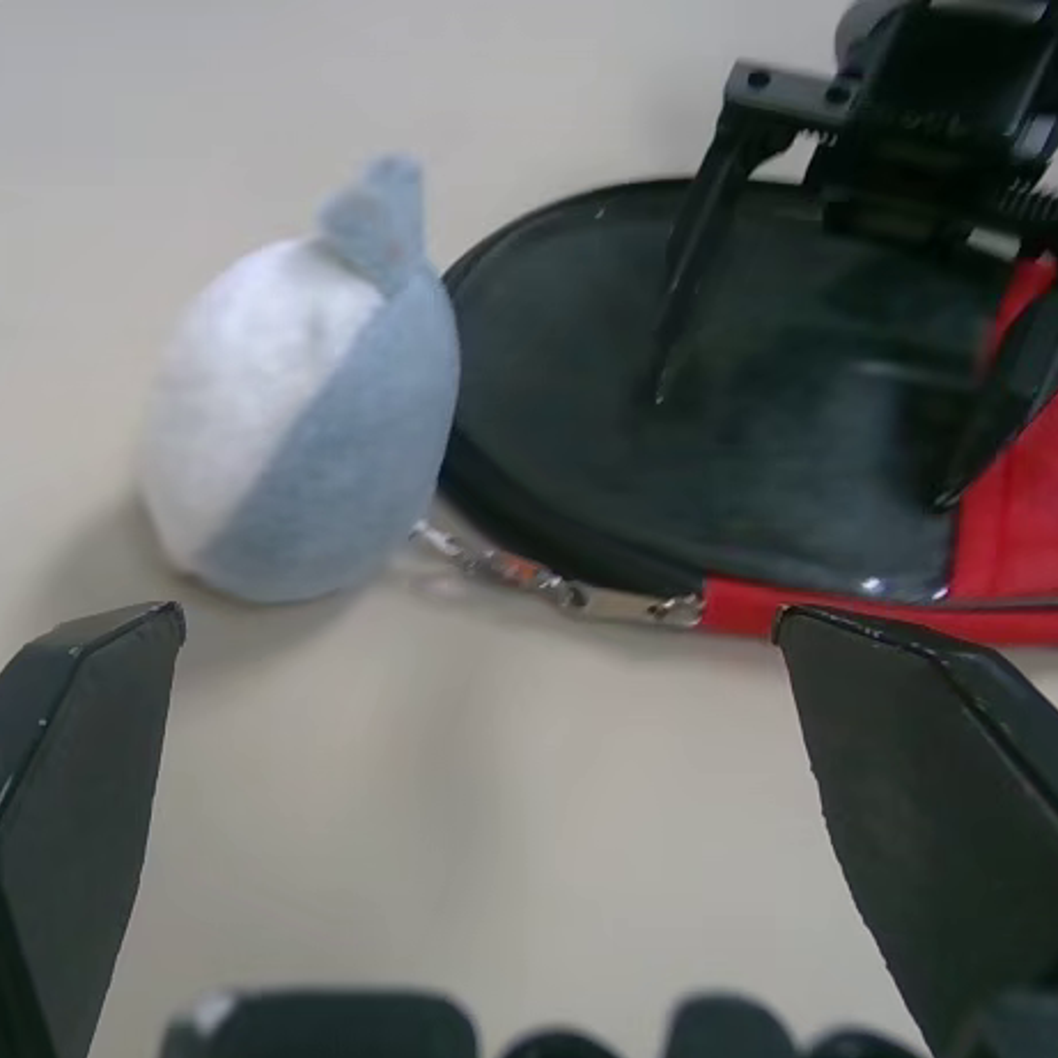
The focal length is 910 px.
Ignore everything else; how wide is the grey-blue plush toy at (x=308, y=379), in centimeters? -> 5.6 cm.
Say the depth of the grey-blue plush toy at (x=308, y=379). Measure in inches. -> 6.4 in.
